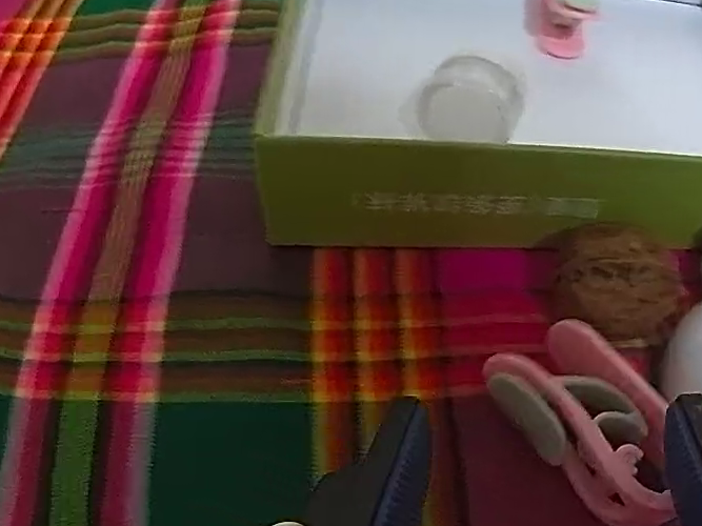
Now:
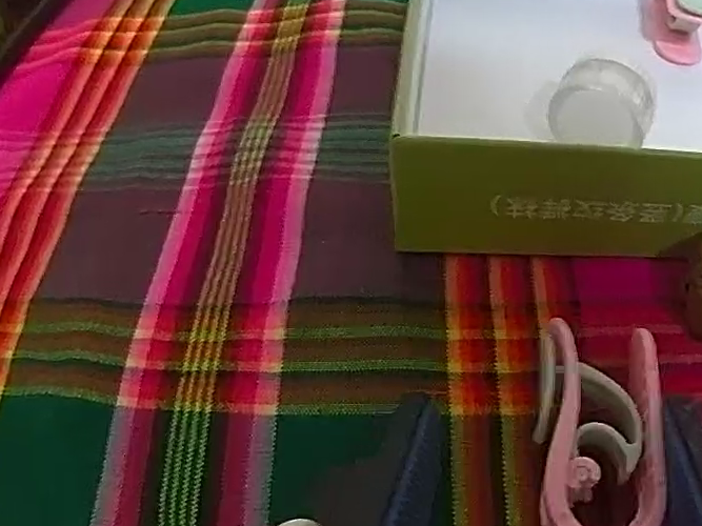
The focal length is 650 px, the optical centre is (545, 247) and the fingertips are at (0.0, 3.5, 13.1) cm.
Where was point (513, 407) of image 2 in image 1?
[373, 394]
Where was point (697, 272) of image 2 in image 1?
[571, 267]
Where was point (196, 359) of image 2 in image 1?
[86, 351]
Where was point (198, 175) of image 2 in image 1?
[93, 174]
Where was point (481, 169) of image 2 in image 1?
[342, 166]
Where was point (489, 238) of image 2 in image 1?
[357, 231]
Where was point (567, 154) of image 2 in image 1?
[424, 150]
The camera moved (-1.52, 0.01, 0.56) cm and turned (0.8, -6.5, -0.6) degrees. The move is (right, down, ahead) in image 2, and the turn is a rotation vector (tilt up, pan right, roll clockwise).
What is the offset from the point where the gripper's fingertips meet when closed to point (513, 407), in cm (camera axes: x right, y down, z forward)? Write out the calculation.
In image 1: (373, 394)
Lens distortion: too large to triangulate
Estimated depth ≈ 13.1 cm
Right of the camera = (x − centre x) × depth / focal length = (513 − 545) × 13.1 / 650 = -0.6 cm
Down from the camera = (y − centre y) × depth / focal length = (407 − 247) × 13.1 / 650 = 3.2 cm
From the fingertips = (right, down, depth) − fingertips = (-0.6, 3.2, 13.1) − (0.0, 3.5, 13.1) = (-0.6, -0.3, 0.0) cm
If I closed now, would that point be between the fingertips? yes
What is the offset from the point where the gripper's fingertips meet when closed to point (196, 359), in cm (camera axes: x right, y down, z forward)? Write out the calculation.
In image 1: (86, 351)
Lens distortion: too large to triangulate
Estimated depth ≈ 12.8 cm
Right of the camera ≈ -7.8 cm
Down from the camera ≈ 2.5 cm
From the fingertips = (right, down, depth) − fingertips = (-7.8, 2.5, 12.8) − (0.0, 3.5, 13.1) = (-7.8, -1.0, -0.3) cm
If I closed now, would that point be between the fingertips? no
